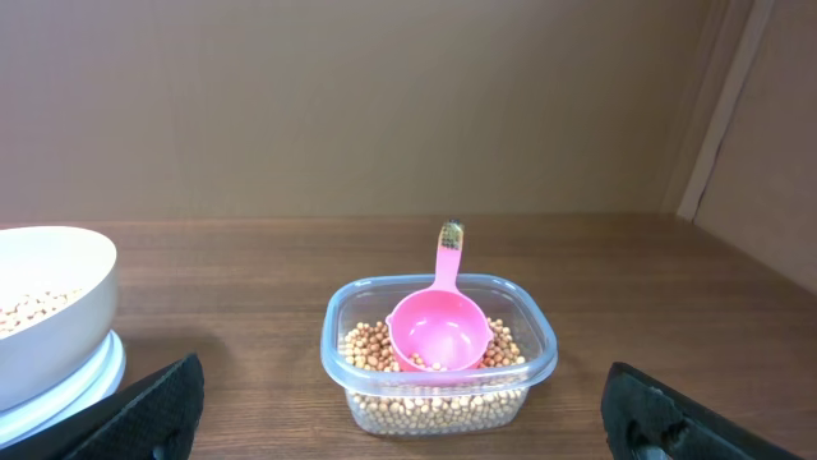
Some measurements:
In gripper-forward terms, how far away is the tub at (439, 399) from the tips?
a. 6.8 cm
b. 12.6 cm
b
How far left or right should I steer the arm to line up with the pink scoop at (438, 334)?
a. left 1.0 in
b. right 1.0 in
b
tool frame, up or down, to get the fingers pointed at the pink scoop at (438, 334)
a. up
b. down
b
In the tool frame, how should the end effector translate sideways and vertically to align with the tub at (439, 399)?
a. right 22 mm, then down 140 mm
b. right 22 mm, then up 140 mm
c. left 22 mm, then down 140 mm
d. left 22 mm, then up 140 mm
a
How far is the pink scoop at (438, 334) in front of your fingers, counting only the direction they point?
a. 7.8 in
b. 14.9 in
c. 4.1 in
a
